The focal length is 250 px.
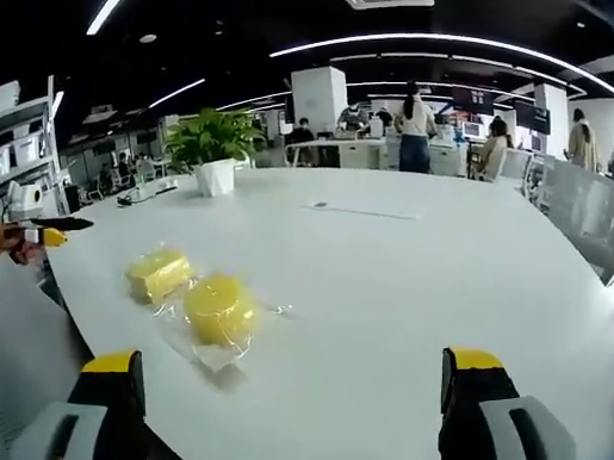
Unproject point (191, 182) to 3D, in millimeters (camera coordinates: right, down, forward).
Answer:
(-638, -270, 1281)

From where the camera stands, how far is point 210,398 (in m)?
0.17

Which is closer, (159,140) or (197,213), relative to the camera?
(197,213)

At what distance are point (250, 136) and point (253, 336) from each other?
2.598ft

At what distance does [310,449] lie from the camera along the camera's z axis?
130 millimetres

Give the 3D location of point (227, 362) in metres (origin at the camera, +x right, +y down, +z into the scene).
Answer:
(-0.077, 0.130, 0.213)

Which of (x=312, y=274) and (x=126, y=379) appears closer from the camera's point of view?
(x=126, y=379)

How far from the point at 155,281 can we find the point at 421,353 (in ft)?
1.15

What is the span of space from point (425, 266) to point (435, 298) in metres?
0.08

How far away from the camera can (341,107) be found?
5159mm

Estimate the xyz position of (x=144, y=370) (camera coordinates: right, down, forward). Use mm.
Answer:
(-169, 146, 193)

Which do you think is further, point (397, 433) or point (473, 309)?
point (473, 309)

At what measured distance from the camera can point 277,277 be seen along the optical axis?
0.36 m

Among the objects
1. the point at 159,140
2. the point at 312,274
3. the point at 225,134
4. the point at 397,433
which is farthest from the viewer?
the point at 159,140

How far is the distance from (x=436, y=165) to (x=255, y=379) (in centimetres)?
304.4

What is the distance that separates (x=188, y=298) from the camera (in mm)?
259

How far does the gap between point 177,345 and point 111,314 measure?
152mm

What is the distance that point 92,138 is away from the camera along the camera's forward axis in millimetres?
3896

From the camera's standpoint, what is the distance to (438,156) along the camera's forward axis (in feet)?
8.52

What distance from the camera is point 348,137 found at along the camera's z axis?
374.1cm

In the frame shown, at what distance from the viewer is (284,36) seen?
3.25 meters

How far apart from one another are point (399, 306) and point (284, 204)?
1.609ft

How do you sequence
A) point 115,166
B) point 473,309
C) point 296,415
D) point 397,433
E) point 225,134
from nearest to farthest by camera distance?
point 397,433, point 296,415, point 473,309, point 225,134, point 115,166
